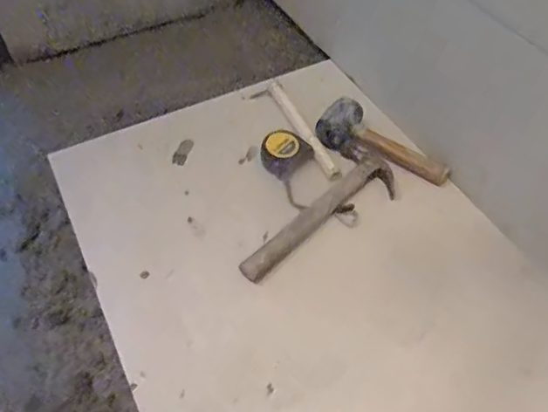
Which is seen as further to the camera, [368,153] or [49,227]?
[368,153]

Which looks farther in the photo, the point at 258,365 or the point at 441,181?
the point at 441,181

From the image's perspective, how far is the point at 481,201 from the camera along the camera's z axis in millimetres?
805

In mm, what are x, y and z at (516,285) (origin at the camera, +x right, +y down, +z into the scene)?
(349, 115, 727)

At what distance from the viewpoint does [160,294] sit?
723 millimetres

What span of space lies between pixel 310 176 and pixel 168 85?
1.733 feet

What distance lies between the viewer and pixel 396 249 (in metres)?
0.769

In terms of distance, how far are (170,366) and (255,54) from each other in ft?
2.502

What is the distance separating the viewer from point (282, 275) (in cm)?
72.9

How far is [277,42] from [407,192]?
0.536 meters

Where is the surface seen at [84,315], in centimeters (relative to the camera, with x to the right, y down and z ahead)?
(-26.9, 15.5, 71.5)

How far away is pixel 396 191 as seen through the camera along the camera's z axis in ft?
2.730

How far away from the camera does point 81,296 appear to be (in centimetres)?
72.8

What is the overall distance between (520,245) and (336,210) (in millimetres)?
280

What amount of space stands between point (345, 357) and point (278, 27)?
0.804 meters

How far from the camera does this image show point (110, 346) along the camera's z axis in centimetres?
68.6

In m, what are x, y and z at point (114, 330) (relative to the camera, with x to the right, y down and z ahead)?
(-0.220, 0.172, 0.696)

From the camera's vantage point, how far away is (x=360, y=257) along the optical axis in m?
0.755

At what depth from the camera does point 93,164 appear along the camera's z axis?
0.874 m

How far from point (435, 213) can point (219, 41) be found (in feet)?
2.165

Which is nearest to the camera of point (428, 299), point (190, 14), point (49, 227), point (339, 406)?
point (339, 406)

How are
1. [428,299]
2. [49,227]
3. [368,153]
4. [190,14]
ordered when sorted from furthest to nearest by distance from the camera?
[190,14], [368,153], [49,227], [428,299]

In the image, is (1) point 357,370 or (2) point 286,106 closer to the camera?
(1) point 357,370
